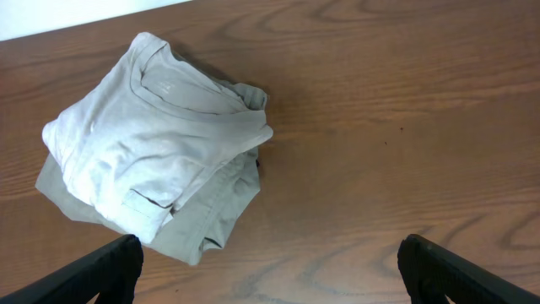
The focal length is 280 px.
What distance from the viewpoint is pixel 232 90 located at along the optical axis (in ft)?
1.318

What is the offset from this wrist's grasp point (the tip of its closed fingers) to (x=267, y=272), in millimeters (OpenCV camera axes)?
(-5, 152, 326)

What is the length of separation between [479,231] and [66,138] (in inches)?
22.90

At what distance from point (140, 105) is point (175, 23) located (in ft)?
1.059

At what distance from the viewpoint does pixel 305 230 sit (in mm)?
435

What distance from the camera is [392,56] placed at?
1.666ft

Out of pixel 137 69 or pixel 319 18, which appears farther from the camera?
pixel 319 18

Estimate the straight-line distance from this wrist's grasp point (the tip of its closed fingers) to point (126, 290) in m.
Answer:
0.047

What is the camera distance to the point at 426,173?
44.6 cm

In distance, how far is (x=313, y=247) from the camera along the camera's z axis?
16.82 inches

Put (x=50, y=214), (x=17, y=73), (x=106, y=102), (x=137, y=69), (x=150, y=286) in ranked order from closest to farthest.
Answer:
(x=106, y=102)
(x=137, y=69)
(x=150, y=286)
(x=50, y=214)
(x=17, y=73)

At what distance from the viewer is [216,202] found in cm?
35.0

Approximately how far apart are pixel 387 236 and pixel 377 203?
5.2 centimetres

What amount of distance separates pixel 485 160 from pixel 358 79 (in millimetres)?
248

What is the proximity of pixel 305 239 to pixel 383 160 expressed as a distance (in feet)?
0.599

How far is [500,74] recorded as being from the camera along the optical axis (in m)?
0.483

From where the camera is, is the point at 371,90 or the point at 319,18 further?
the point at 319,18

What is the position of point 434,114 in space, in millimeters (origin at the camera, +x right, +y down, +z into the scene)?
(281, -65, 472)

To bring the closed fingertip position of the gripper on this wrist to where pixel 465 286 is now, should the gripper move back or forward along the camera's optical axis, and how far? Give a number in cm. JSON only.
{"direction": "back", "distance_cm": 3.0}

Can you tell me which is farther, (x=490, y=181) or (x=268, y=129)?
(x=490, y=181)

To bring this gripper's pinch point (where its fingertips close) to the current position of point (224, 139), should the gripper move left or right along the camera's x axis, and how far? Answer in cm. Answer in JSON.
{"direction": "left", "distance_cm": 5.5}

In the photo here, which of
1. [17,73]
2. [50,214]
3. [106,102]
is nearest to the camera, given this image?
[106,102]

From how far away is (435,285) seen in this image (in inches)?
3.09

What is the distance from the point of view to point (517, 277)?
397mm

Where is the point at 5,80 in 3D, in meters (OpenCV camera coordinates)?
(-0.540, -0.145, 0.551)

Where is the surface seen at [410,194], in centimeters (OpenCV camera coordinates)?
(22.3, 6.8, 43.9)

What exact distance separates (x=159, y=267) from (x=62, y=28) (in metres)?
0.542
